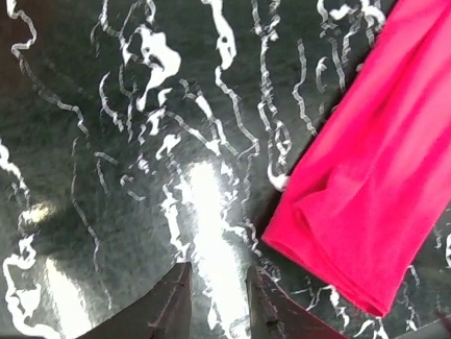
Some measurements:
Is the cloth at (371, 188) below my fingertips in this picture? No
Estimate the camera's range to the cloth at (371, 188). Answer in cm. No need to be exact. 35 cm
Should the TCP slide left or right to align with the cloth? Right
